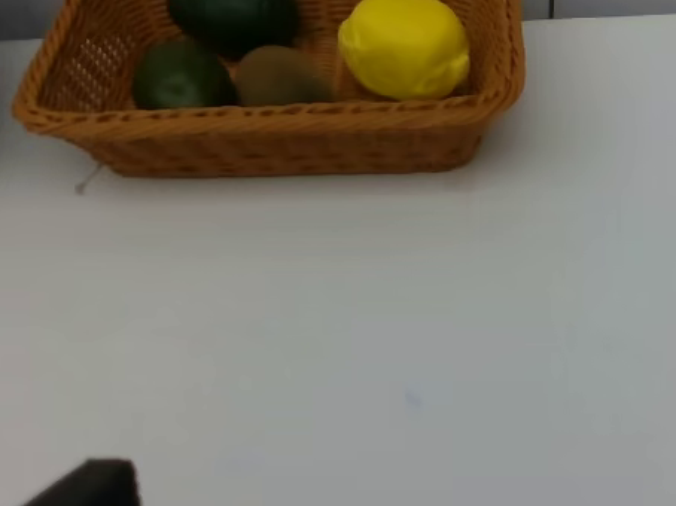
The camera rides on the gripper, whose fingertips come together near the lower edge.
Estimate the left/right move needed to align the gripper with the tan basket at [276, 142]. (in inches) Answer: 4.1 inches left
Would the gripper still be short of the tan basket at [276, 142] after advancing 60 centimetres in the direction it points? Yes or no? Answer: No
